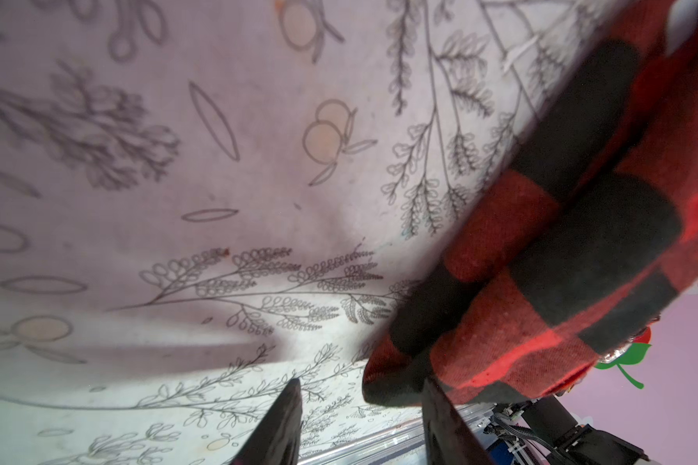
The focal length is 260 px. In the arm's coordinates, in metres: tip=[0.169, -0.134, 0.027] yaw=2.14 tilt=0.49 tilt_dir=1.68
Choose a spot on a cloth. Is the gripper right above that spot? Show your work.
Cloth: at (614, 209)
Going straight down, the gripper lands at: (341, 335)
Gap right in the picture ≈ 0.066 m
Gap up in the picture ≈ 0.061 m
Picture right, in the arm's axes = (cos(yaw), sin(yaw)) = (cos(2.14), sin(2.14)) = (-0.539, 0.842)
Picture up, in the arm's axes = (-sin(yaw), cos(yaw)) = (-0.842, -0.539)
Move = gap right × picture right + gap up × picture up = 0.066 × (-0.539, 0.842) + 0.061 × (-0.842, -0.539) = (-0.087, 0.023) m
New position = tip + move = (0.169, -0.134) + (-0.087, 0.023) = (0.082, -0.111) m
Distance to move = √((-0.087)² + 0.023²) = 0.090 m
Lined up (within 0.02 m)? 0.090 ≥ 0.02, so no
